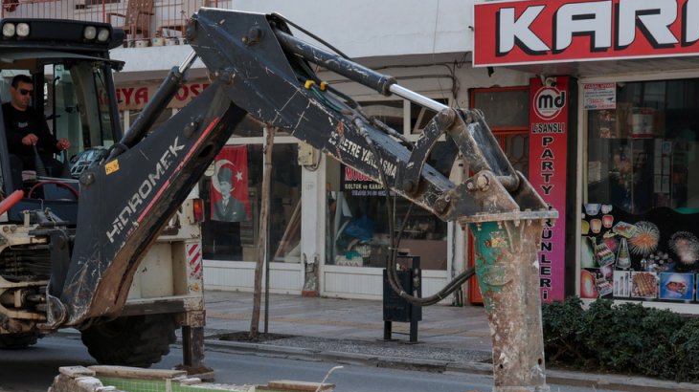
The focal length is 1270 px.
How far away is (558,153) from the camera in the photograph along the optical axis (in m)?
18.9

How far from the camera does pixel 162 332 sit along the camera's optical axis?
39.9ft

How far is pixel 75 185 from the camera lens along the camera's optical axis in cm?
1125

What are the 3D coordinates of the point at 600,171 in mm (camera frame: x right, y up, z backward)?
(3619, 347, -18821)

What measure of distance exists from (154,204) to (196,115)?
0.84 m

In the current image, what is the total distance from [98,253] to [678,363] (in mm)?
6056

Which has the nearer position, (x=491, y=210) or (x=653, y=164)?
(x=491, y=210)

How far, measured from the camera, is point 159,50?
21.4m

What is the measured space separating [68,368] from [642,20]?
9682mm

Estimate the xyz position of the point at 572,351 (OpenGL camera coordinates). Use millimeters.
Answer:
(2322, -1632, -13536)

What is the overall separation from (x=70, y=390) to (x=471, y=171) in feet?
12.4

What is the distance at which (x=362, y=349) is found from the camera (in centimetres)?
1490

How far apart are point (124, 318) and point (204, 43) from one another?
4.16m

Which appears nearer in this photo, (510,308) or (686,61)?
(510,308)

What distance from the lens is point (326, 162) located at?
21.5m

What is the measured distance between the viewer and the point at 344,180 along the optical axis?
2148 cm

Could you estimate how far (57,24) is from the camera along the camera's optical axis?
1134 cm

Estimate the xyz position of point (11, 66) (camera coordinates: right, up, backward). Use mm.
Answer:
(-2986, 1153, -11139)

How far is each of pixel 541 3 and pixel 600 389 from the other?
6.23 meters

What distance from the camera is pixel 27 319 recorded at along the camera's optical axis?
1057cm

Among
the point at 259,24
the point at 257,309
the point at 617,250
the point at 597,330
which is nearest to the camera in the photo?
the point at 259,24

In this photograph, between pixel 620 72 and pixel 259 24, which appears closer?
pixel 259 24

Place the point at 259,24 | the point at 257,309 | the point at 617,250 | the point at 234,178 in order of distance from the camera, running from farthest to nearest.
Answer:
the point at 234,178 > the point at 617,250 > the point at 257,309 > the point at 259,24
